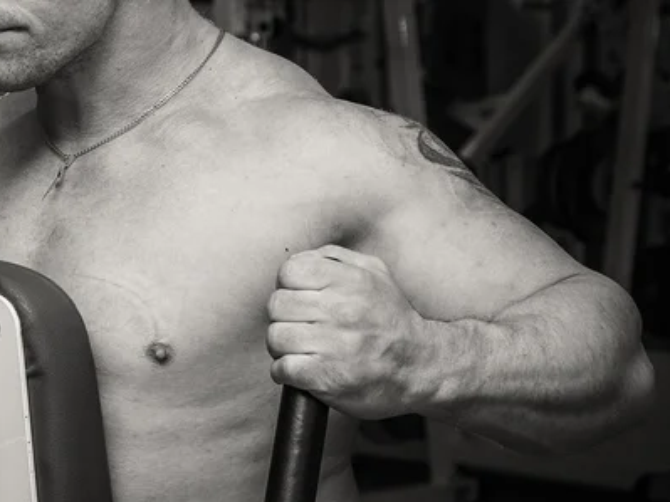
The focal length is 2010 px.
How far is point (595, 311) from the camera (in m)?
1.40
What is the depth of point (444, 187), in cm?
146.8
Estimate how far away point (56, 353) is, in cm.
138.5
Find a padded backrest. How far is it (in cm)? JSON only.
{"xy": [52, 435], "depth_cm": 138.0}
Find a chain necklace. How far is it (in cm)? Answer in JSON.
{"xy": [128, 126], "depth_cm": 155.6}
